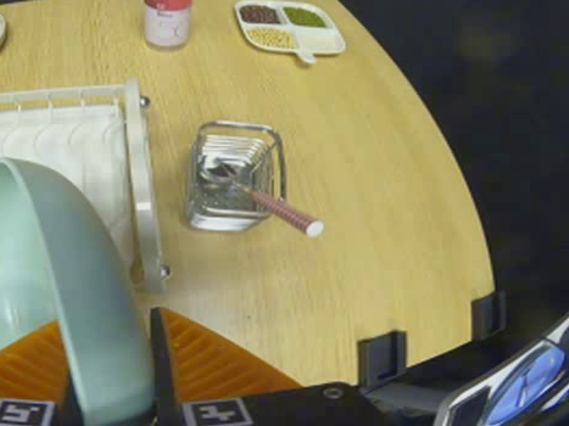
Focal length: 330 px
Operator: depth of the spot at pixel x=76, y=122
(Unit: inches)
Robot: 12.5 in
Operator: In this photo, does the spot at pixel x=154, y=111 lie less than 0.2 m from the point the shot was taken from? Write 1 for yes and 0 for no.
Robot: 0
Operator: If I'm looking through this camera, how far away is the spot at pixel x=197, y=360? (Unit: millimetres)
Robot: 104 mm
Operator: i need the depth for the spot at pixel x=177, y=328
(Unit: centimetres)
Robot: 12.2 cm
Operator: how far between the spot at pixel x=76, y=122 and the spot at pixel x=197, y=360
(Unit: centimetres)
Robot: 33.7 cm
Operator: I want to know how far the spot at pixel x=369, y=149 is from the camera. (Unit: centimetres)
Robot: 49.4 cm
